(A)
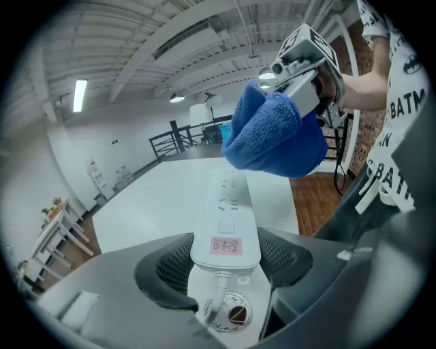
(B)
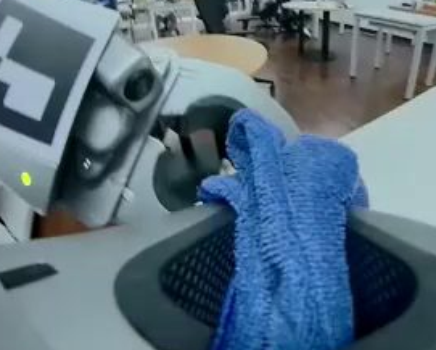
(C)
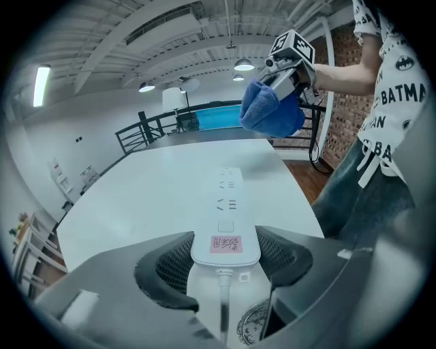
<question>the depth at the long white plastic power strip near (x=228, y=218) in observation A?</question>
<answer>roughly 0.4 feet</answer>
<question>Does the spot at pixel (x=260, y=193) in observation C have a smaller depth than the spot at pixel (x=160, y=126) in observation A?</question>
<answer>yes</answer>
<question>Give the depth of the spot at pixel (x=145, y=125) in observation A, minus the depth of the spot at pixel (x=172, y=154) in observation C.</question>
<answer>9.1 feet</answer>
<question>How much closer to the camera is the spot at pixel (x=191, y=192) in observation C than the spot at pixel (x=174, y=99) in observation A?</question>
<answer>8.4 feet</answer>
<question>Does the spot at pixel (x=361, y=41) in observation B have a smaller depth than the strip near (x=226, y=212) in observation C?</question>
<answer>no</answer>
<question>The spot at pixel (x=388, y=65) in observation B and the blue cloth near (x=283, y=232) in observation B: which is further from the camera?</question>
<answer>the spot at pixel (x=388, y=65) in observation B</answer>
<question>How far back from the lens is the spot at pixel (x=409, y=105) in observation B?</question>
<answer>roughly 1.6 feet</answer>
